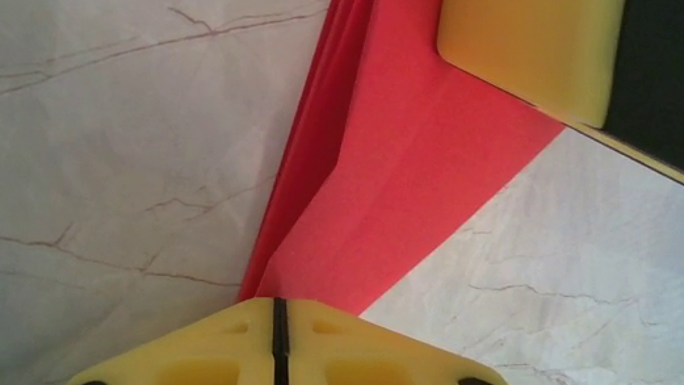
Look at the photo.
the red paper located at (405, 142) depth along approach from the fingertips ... 27 millimeters
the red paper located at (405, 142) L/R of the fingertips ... right
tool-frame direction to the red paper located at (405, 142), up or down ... up
